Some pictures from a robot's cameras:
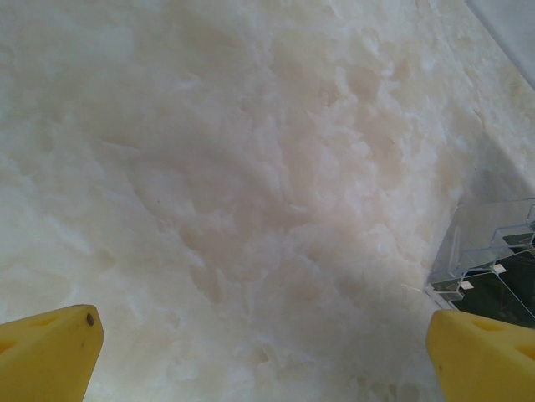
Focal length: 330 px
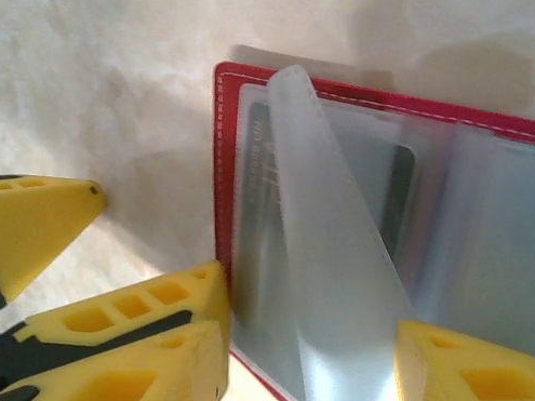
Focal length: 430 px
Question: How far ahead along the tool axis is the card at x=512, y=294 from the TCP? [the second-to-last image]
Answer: 6.0 inches

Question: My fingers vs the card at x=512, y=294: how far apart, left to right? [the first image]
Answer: Right 8.5 inches

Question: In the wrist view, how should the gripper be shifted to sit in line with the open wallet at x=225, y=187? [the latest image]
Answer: Left 1.1 inches and up 0.3 inches

